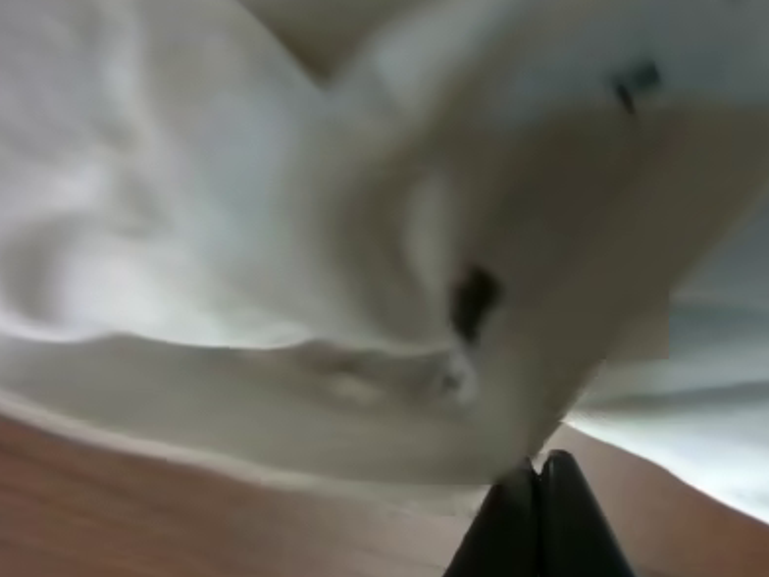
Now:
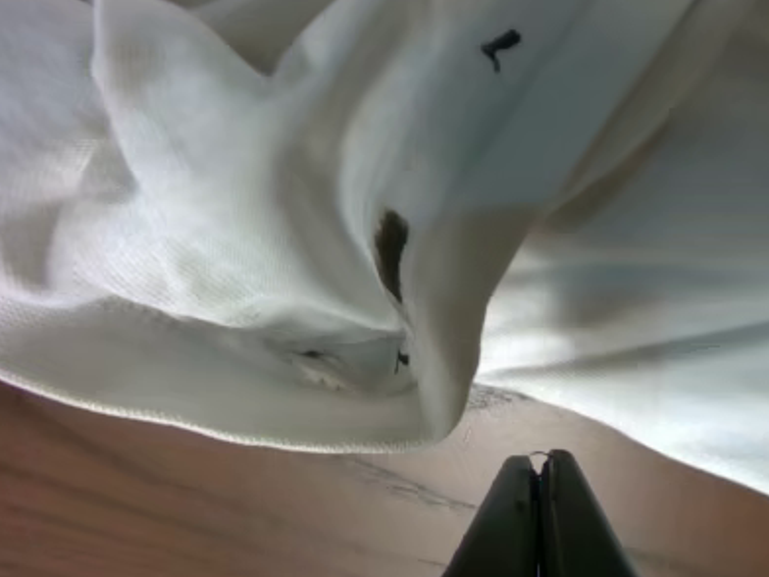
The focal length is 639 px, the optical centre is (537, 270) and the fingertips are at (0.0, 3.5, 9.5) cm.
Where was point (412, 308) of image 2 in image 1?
[490, 357]
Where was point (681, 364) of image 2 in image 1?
[746, 410]
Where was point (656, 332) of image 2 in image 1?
[723, 376]
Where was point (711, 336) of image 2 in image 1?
out of view
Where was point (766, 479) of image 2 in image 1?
out of view
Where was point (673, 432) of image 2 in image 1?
[728, 479]
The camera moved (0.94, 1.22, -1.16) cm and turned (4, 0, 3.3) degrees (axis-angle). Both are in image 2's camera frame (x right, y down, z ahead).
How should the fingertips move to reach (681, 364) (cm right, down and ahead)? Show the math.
In image 1: (746, 410)
Lens distortion: small
Without the rotation = (746, 410) rotated by (-4, 0, -3.3) degrees = (759, 445)
Shift in y = 445 - 364 = 81 px
Pixels from centre = 445 - 270 = 175 px
Depth = (focal length * move down - pixels from centre * move ahead) / shift = (639 * 1.22 - 175 * (-1.16)) / 81 = (779.58 - (-203)) / 81 = 982.58 / 81 = 12.1 cm
Right of the camera = (x - centre x) * depth / focal length = (681 - 537) * 12.1 / 639 = 2.7 cm
Down from the camera = (y - centre y) * depth / focal length = (364 - 270) * 12.1 / 639 = 1.8 cm
Offset = (right, down, depth) - fingertips = (2.7, 1.8, 12.1) - (0.0, 3.5, 9.5) = (2.7, -1.7, 2.6) cm
Would closing now pinch that exact spot? no
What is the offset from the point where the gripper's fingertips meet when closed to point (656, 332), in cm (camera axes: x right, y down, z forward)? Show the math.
In image 1: (723, 376)
Lens distortion: small
Without the rotation = (723, 376) rotated by (-4, 0, -3.3) degrees = (733, 411)
Shift in y = 411 - 332 = 79 px
Pixels from centre = 411 - 270 = 141 px
Depth = (focal length * move down - pixels from centre * move ahead) / shift = (639 * 1.22 - 141 * (-1.16)) / 79 = (779.58 - (-163.56)) / 79 = 943.14 / 79 = 11.9 cm
Right of the camera = (x - centre x) * depth / focal length = (656 - 537) * 11.9 / 639 = 2.2 cm
Down from the camera = (y - centre y) * depth / focal length = (332 - 270) * 11.9 / 639 = 1.2 cm
Offset = (right, down, depth) - fingertips = (2.2, 1.2, 11.9) - (0.0, 3.5, 9.5) = (2.2, -2.3, 2.4) cm
Would closing now pinch that exact spot? no
